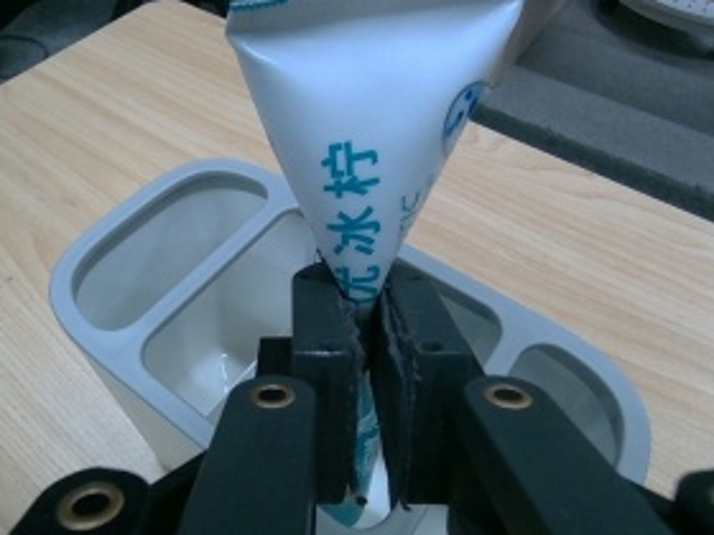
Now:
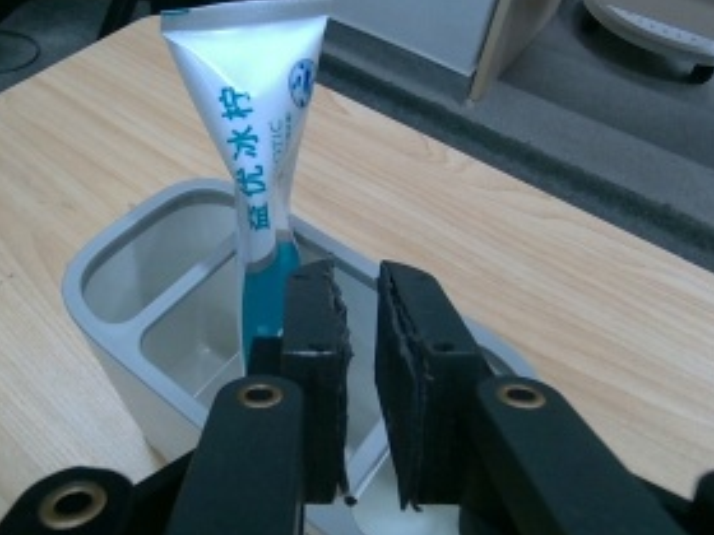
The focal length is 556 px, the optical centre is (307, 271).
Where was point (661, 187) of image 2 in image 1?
[691, 168]
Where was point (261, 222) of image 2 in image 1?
moved
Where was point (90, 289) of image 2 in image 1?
[83, 291]
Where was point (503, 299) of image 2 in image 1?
[549, 288]
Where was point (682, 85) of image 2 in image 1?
[708, 62]
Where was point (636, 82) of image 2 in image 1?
[659, 61]
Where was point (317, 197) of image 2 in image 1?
hidden
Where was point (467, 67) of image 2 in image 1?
hidden
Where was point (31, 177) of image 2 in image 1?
[31, 173]
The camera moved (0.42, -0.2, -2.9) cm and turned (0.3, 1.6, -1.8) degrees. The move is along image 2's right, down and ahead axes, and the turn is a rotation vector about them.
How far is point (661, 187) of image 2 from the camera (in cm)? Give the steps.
In image 1: (691, 168)
Lens distortion: small
Without the rotation = (691, 168) rotated by (-0.3, -1.6, 1.8) degrees = (671, 185)
Shift in x = 671 - 661 = 10 px
Pixels from centre = 671 - 307 = 364 px
Depth = (focal length × move right - pixels from centre × move ahead) / shift = (556 × 0.42 - 364 × (-2.9)) / 10 = (233.52 - (-1055.6)) / 10 = 1289.12 / 10 = 128.9 cm
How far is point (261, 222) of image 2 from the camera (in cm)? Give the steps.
In image 1: it moved, so can't triangulate
Depth ≈ 15.2 cm
